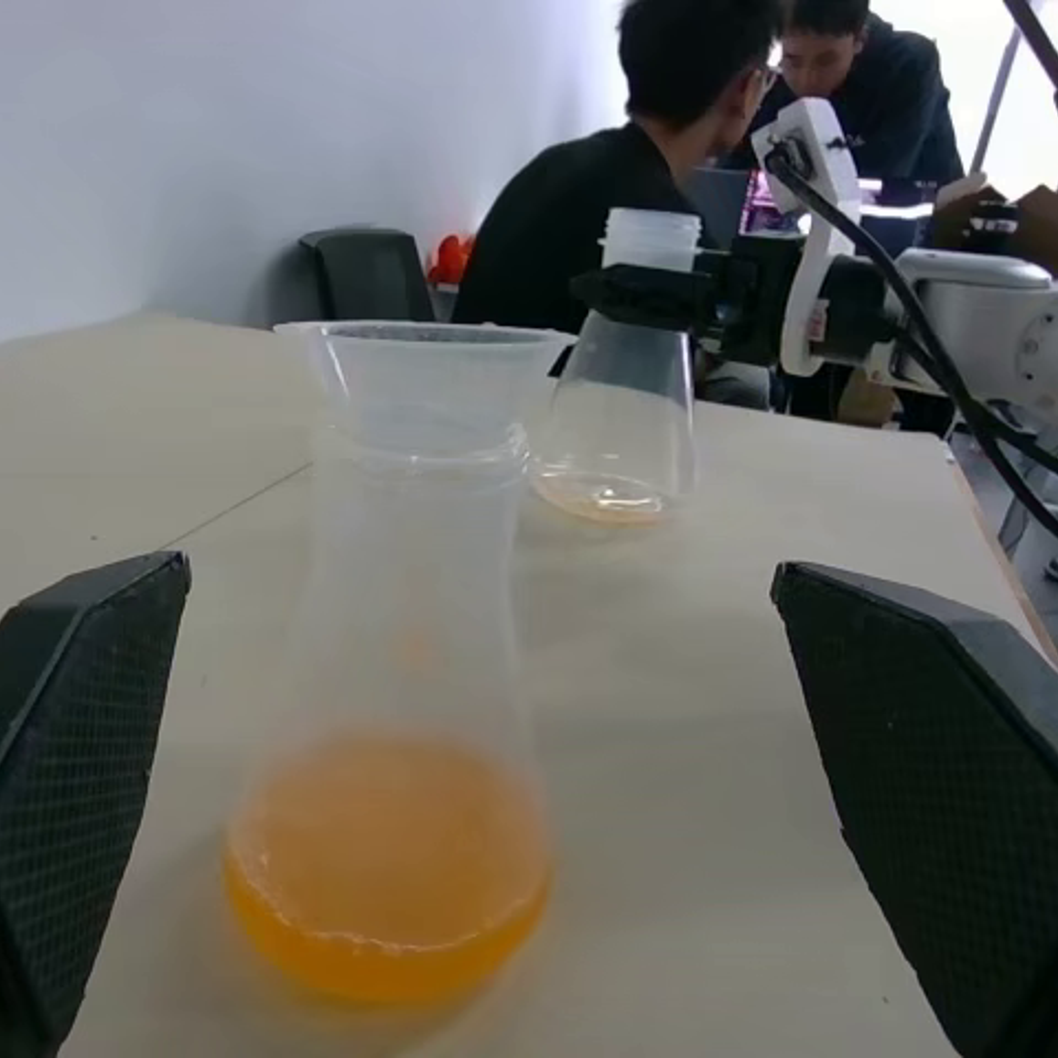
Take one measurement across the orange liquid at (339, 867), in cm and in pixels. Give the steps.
Actual size: about 8.2 cm
Edges: (225, 867), (547, 867)
Size in pixels = 547 - 225 = 322 px
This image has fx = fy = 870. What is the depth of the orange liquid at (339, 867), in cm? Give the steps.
Depth = focal length * actual size / size in pixels = 870 * 8.2 / 322 = 22.2 cm
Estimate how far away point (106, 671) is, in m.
0.07
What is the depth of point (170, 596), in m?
0.09
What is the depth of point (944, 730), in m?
0.07
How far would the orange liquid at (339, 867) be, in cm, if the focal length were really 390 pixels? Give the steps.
Depth = focal length * actual size / size in pixels = 390 * 8.2 / 322 = 9.9 cm
